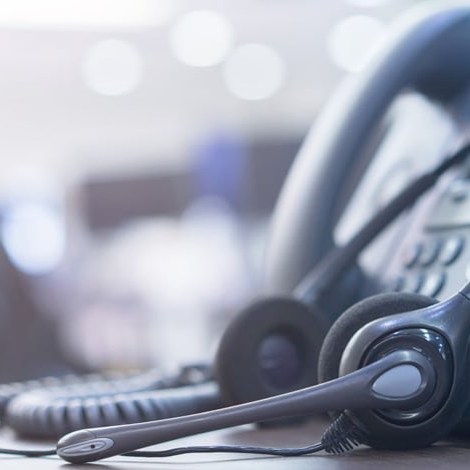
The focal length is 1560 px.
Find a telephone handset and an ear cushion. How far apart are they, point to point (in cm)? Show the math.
Telephone handset: pixel (355, 117), depth: about 81.2 cm
Ear cushion: pixel (358, 321), depth: about 57.3 cm
Gap across the image: about 9.1 cm
Depth gap = 81.2 - 57.3 = 23.9 cm
Straight-line distance = sqrt(gap across the image^2 + depth gap^2) = sqrt(9.1^2 + 23.9^2) = 25.6 cm
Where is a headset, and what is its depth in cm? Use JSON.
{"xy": [376, 348], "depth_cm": 54.2}
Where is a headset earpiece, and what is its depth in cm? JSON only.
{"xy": [430, 361], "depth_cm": 53.5}
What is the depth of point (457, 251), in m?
0.66
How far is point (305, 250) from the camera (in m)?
0.79
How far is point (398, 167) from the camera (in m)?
0.79
